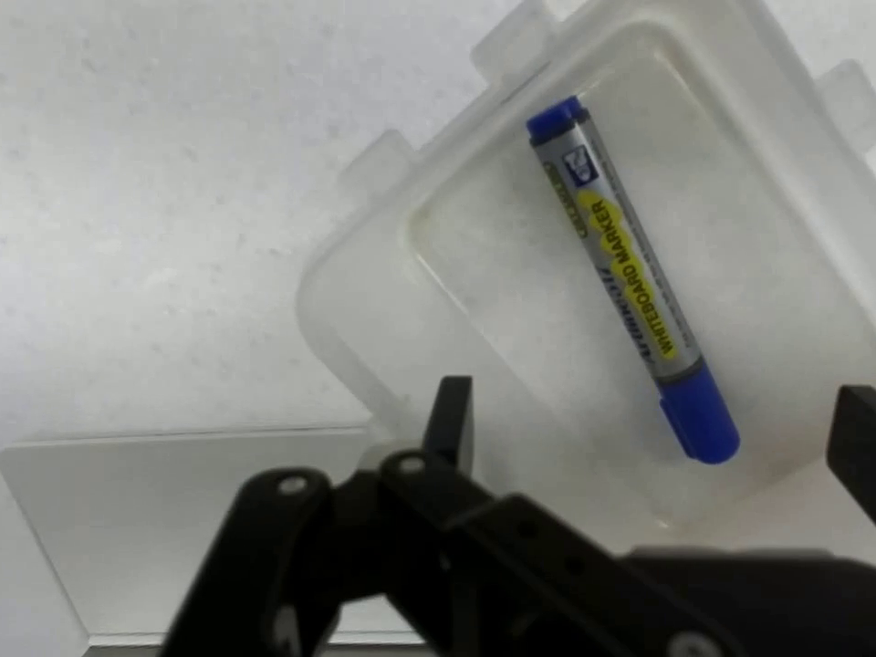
length (the marker): 130 mm
the marker width across: 17 mm
real distance the marker @ (x=635, y=265) to the bowl @ (x=346, y=293): 103 mm
